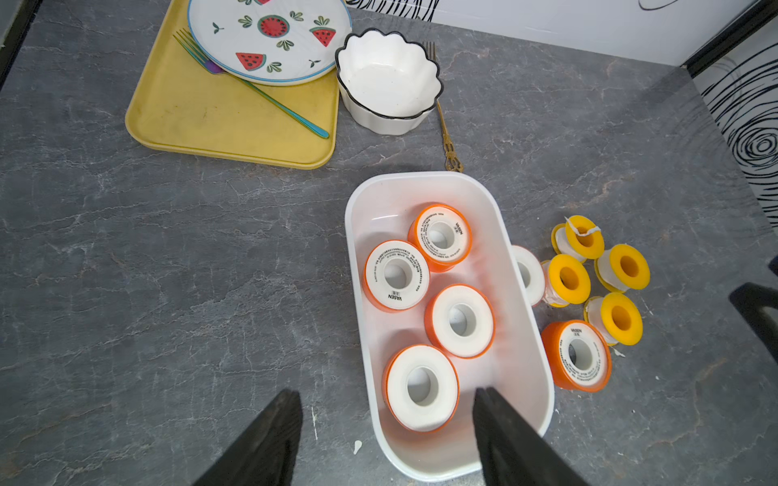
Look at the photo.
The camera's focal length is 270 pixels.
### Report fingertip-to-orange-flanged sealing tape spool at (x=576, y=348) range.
32.3 centimetres

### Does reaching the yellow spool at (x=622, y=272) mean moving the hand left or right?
right

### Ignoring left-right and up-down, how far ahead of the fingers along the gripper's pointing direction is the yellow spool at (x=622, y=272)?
23.6 centimetres

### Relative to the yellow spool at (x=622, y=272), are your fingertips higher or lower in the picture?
lower

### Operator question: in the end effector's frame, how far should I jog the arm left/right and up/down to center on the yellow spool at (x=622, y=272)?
right by 30.6 centimetres, down by 10.0 centimetres

